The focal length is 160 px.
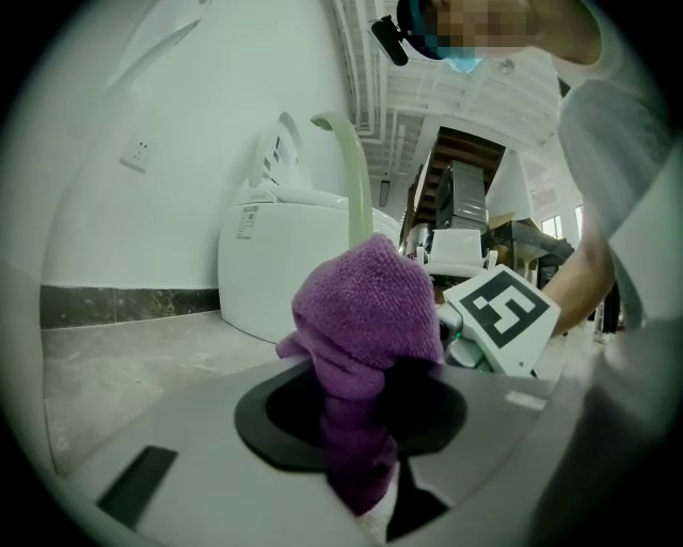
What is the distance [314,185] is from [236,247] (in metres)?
1.143

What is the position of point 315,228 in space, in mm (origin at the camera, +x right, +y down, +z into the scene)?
(-74, -119, 419)

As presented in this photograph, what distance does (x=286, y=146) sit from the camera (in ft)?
2.357

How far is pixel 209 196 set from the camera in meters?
0.465

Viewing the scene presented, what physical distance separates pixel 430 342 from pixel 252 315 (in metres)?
0.500

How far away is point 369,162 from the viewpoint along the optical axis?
2993 millimetres

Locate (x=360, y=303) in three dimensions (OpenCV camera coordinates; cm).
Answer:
(0.8, 1.6, 7.9)

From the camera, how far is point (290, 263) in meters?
0.421

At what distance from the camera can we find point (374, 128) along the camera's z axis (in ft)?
6.621

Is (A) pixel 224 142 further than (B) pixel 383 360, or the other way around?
(A) pixel 224 142

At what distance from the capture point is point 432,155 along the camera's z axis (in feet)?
7.267

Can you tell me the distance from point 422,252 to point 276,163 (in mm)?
1186

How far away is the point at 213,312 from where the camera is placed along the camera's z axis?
0.539 m

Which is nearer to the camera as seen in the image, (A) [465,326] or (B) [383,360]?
(B) [383,360]

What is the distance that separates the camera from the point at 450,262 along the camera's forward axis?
4.211ft

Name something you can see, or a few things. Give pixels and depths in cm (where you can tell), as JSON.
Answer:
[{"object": "handle", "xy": [360, 183]}, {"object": "cloth", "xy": [368, 311], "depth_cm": 7.8}]

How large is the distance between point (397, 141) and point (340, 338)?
10.741 ft

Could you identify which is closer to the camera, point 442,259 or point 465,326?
point 465,326
